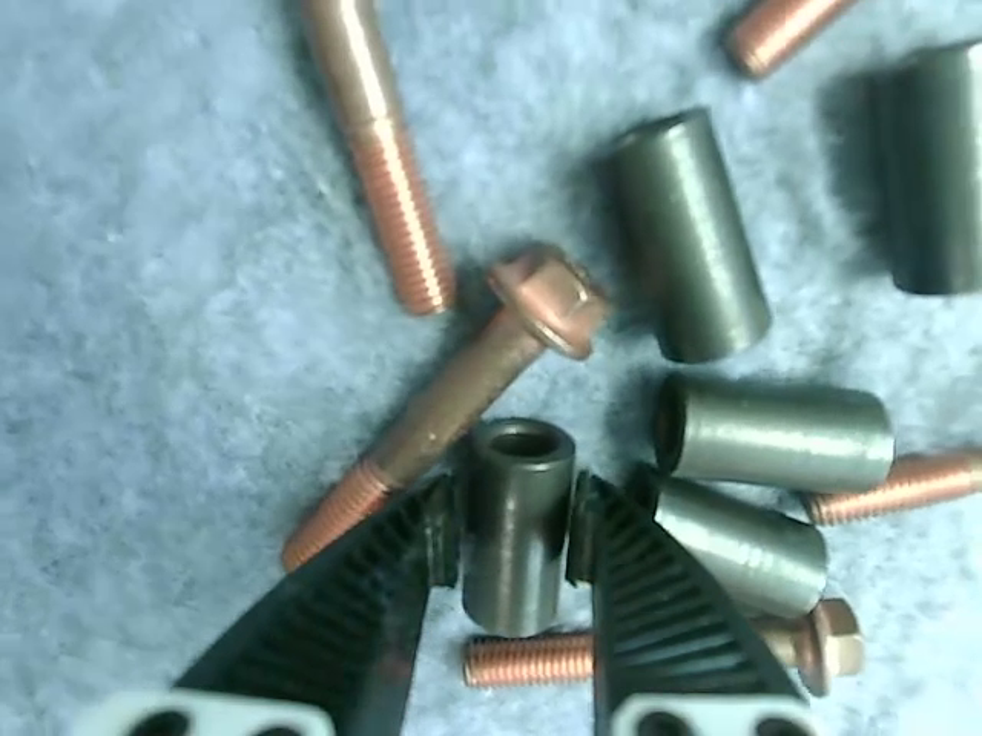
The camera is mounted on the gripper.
The span of the single sleeve @ (520, 575) from edge to edge is 1.7 centimeters.
The true length of the single sleeve @ (520, 575), not its pixel size, is 3.8 centimeters.
The estimated distance from the single sleeve @ (520, 575) to the flanged bolt @ (491, 370) is 3.5 centimeters.
